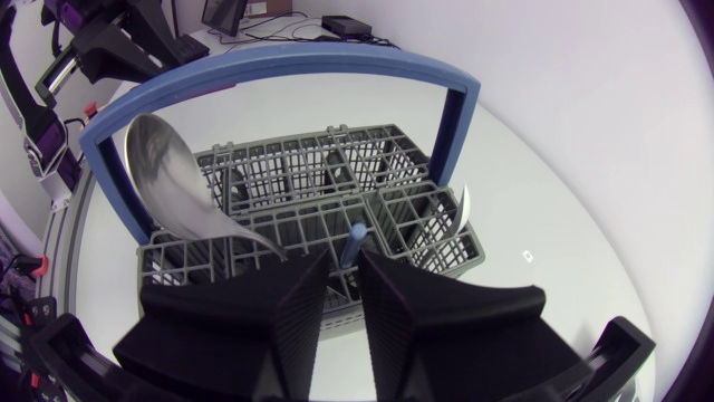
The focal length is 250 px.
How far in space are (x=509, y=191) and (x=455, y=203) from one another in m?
0.275

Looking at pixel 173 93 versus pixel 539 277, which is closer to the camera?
pixel 173 93

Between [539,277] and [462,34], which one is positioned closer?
[539,277]

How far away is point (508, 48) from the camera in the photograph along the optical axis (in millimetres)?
440

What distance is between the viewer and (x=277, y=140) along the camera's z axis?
0.202 metres

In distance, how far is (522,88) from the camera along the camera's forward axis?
1.471ft

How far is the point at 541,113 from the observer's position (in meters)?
0.424

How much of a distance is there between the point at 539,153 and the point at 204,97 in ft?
2.539

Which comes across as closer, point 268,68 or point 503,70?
point 268,68

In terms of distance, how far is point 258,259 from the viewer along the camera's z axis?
12.9 cm

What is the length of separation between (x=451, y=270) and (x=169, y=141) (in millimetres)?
163

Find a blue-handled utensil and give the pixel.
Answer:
(354, 239)

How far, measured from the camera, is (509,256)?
0.280 m

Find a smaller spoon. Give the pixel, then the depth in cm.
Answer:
[460, 210], 14.7 cm

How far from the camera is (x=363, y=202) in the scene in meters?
0.165

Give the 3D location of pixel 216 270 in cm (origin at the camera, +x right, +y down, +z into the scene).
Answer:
(-7.6, 4.8, 12.9)

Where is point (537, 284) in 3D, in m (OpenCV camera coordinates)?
(0.255, 0.128, 0.251)

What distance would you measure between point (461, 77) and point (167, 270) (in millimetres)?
195

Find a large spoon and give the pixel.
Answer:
(173, 180)

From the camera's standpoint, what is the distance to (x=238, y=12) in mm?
605
